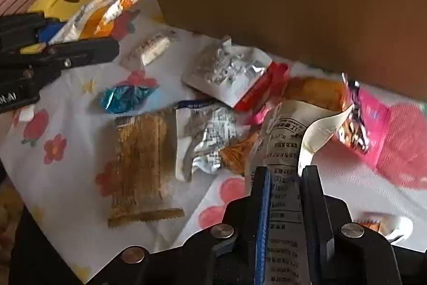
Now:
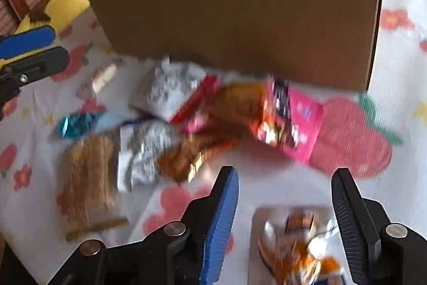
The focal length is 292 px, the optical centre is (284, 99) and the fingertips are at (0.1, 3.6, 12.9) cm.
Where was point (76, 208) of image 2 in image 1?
[124, 193]
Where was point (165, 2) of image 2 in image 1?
out of view
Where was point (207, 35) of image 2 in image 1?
[277, 21]
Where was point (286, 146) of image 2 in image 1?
[357, 149]
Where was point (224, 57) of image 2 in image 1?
[290, 44]
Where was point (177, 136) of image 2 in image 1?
[243, 125]
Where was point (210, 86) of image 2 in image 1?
[279, 75]
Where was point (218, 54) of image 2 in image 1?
[283, 39]
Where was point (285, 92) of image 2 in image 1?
[356, 93]
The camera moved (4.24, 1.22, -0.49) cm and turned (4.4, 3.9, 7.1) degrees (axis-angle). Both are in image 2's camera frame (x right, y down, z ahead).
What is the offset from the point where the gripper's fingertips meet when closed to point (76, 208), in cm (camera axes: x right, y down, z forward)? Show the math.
Same point in image 1: (124, 193)
Lens distortion: too large to triangulate
Depth by eye ≈ 17.2 cm
Right of the camera ≈ -16.1 cm
Down from the camera ≈ 8.5 cm
From the fingertips = (right, down, depth) - fingertips = (-16.1, 8.5, 17.2) - (0.1, 3.6, 12.9) = (-16.2, 4.9, 4.3) cm
Is that point where the fingertips would close? no
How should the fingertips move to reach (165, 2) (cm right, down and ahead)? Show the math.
Same point in image 1: out of view, so can't triangulate
Depth by eye ≈ 22.9 cm
Right of the camera ≈ -10.4 cm
Down from the camera ≈ -8.4 cm
From the fingertips = (right, down, depth) - fingertips = (-10.4, -8.4, 22.9) - (0.1, 3.6, 12.9) = (-10.5, -12.0, 10.0) cm
Is that point where the fingertips would close? no
